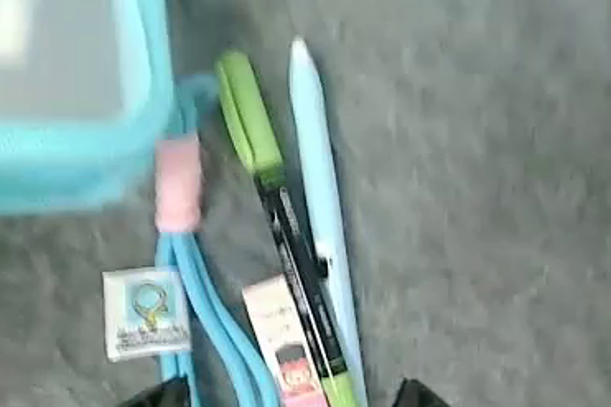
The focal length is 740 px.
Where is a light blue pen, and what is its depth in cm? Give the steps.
Location: (305, 83)
Endpoints: (297, 38), (351, 382)
Size in pixels = √((351 - 297)² + (382 - 38)²) = 348 px
Real size ≈ 11.8 cm
Depth = focal length × real size / size in pixels = 740 × 11.8 / 348 = 25.1 cm
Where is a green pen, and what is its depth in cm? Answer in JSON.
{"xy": [246, 119], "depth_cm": 25.2}
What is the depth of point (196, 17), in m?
0.257
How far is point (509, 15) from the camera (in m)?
0.258
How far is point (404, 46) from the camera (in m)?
0.258
